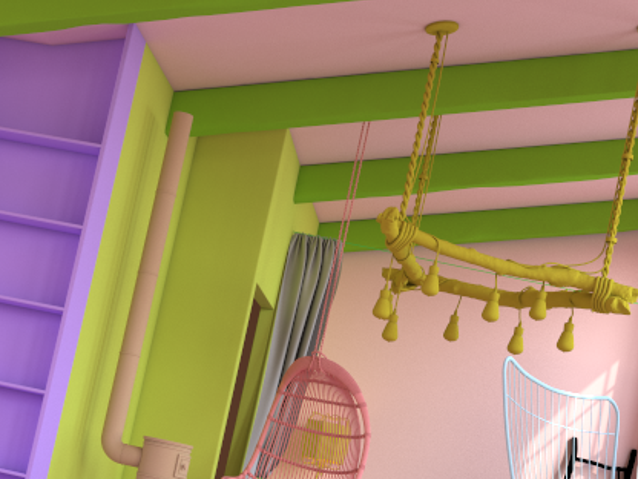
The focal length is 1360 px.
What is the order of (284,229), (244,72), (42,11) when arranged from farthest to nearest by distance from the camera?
(284,229) > (244,72) > (42,11)

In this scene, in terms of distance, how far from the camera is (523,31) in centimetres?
834

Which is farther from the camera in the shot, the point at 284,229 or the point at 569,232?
the point at 569,232

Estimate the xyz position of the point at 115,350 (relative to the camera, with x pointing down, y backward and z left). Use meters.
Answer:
(0.71, -8.63, 1.30)

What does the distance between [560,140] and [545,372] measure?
2751mm

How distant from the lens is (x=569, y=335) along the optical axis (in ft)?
26.7

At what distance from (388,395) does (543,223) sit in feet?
6.92

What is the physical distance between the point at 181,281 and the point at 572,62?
120 inches

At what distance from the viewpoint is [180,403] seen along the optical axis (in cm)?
950

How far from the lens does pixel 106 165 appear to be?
7701 millimetres

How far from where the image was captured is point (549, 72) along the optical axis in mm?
8778

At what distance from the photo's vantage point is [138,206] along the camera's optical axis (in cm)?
857

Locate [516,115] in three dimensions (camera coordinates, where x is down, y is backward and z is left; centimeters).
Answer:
(-87, -997, -140)

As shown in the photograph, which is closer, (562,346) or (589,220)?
(562,346)

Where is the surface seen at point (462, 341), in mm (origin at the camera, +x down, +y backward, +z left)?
(949, -12701, -1324)

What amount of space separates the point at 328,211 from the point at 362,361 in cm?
146

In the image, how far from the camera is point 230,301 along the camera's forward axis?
31.6 feet

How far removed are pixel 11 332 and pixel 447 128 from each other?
389cm

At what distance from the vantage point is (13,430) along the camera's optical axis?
24.8 ft

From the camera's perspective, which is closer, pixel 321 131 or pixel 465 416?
pixel 321 131

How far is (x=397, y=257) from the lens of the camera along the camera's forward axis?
26.6 feet

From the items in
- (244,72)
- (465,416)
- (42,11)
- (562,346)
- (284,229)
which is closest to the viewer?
(42,11)

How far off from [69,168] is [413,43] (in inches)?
87.0
